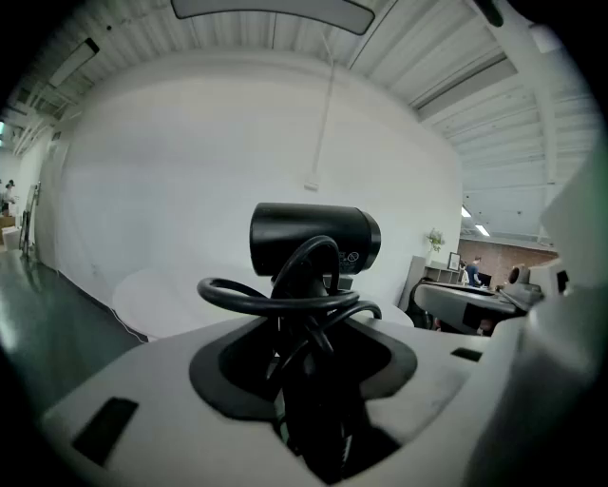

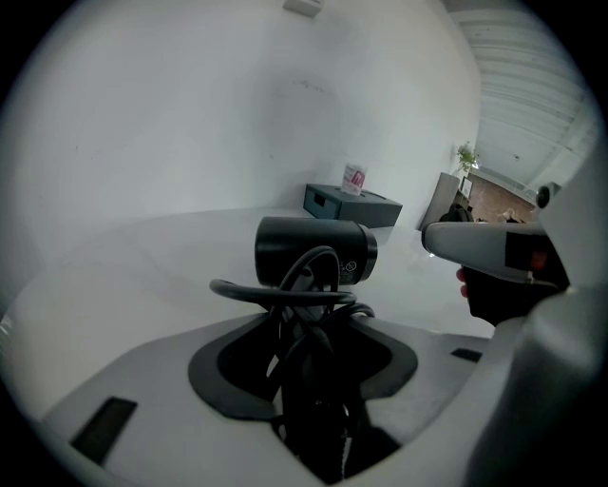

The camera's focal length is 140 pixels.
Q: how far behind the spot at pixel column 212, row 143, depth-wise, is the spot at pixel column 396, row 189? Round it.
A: About 32 cm.
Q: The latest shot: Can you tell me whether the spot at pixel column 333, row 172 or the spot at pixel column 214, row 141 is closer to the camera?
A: The spot at pixel column 214, row 141.
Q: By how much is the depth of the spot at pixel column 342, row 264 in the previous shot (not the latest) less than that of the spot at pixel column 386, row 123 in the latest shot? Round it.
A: 23 cm.
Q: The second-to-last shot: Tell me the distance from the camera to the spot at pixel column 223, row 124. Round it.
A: About 66 cm.
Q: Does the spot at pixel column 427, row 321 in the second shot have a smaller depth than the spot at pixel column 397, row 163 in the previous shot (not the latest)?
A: Yes.
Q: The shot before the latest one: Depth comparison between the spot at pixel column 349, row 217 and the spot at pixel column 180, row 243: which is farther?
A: The spot at pixel column 180, row 243.
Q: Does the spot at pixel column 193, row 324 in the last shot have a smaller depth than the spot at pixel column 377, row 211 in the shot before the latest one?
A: Yes.
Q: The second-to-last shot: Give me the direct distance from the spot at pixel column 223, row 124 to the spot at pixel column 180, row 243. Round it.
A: About 77 cm.
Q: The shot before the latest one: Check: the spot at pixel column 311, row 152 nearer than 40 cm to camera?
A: No.
